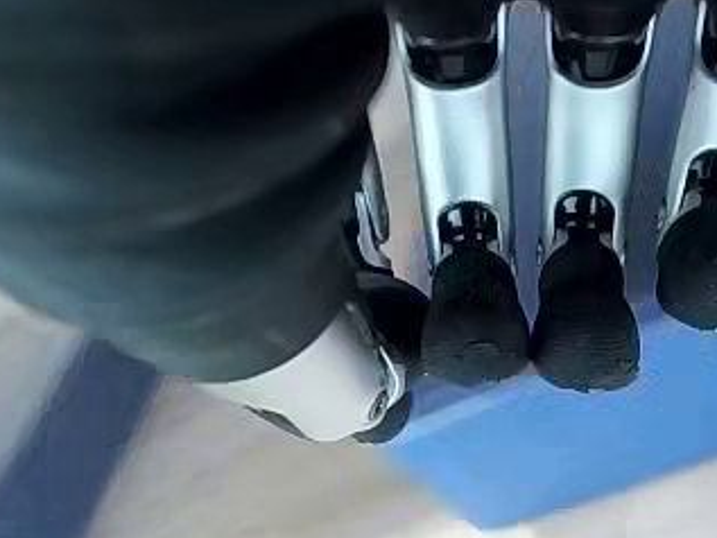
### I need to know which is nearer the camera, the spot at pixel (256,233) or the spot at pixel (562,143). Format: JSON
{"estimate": "spot at pixel (256,233)"}

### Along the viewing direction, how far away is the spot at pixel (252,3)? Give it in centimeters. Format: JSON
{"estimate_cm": 5.2}

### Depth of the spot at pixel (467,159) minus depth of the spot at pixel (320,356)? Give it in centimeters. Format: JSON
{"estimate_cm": 2.5}

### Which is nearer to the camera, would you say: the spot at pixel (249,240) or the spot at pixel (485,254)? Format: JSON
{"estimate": "spot at pixel (249,240)"}

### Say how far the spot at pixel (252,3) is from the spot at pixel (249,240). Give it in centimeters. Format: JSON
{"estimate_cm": 2.0}

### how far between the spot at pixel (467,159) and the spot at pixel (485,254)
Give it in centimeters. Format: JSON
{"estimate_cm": 1.5}

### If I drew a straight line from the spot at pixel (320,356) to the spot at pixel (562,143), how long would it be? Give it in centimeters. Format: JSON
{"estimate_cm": 5.6}

